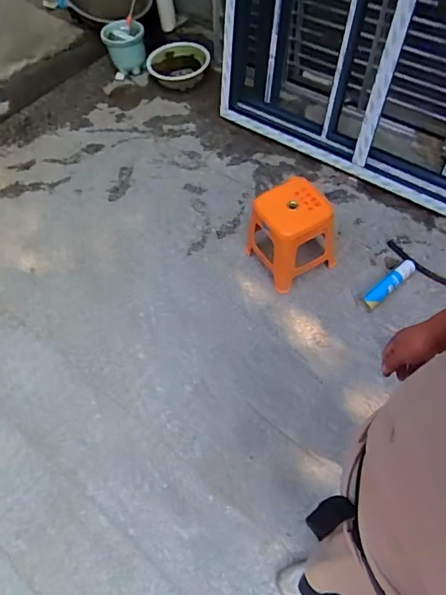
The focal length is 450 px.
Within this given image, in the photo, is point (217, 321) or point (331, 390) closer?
point (331, 390)

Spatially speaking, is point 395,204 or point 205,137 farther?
point 205,137

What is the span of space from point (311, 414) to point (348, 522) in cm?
116.0

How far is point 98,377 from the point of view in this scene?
173.7cm

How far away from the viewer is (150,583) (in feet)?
4.481

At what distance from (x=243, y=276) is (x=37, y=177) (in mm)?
1259

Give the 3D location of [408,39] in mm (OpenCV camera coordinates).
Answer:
(825, -1140, 2022)

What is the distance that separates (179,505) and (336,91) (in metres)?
2.058

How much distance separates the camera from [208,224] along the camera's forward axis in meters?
2.121

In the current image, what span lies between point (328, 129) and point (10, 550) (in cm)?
231.2

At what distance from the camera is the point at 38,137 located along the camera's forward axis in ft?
8.467

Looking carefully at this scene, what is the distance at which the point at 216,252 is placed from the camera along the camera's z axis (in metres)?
2.034

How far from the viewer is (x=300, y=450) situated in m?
1.538

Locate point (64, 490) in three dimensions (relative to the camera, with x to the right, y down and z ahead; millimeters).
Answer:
(-544, 663, 1528)

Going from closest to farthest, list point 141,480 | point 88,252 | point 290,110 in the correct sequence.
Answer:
point 141,480
point 88,252
point 290,110

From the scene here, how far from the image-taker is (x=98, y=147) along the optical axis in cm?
249.0

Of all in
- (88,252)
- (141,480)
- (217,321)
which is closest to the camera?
(141,480)

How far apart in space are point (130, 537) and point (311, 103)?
2447mm

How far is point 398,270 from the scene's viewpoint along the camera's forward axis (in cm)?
188.0

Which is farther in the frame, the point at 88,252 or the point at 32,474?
the point at 88,252

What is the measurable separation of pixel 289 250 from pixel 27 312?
3.698ft

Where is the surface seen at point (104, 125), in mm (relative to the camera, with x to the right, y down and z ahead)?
(-663, -967, 2613)

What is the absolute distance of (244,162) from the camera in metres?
2.348
